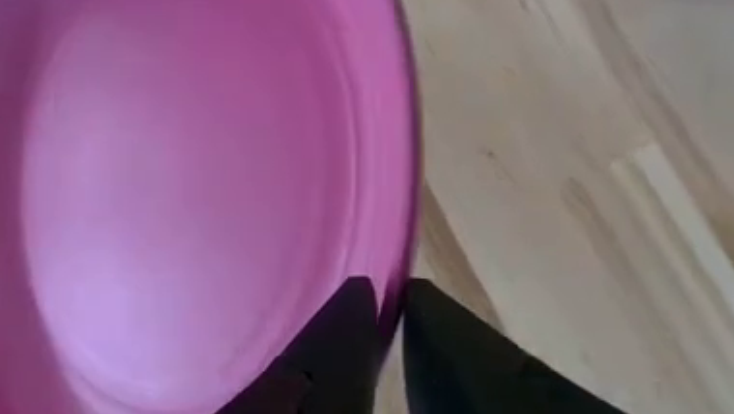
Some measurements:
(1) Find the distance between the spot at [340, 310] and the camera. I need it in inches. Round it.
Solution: 4 inches.
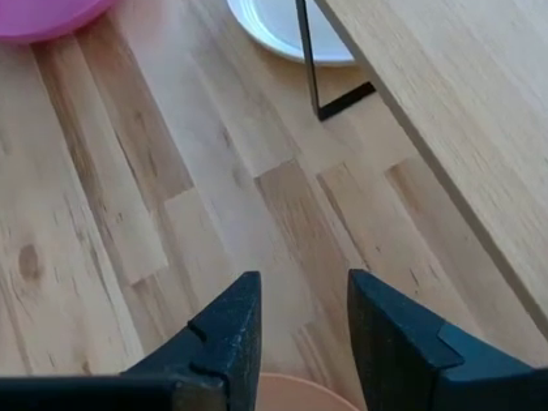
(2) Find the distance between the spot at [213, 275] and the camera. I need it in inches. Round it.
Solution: 13 inches.
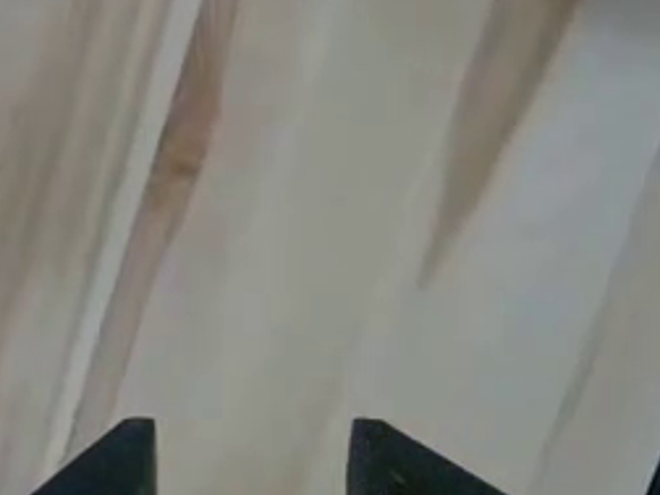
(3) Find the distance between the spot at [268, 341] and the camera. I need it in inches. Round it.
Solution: 12 inches.
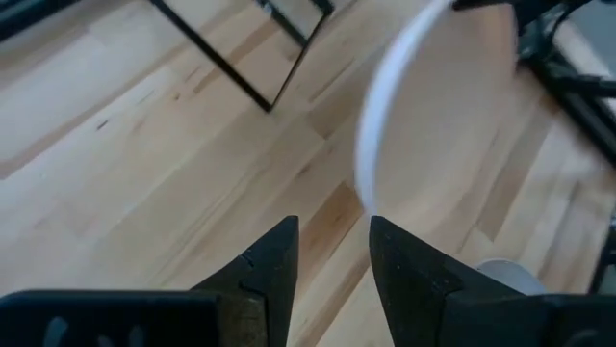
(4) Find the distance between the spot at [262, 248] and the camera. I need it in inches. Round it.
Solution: 3 inches.
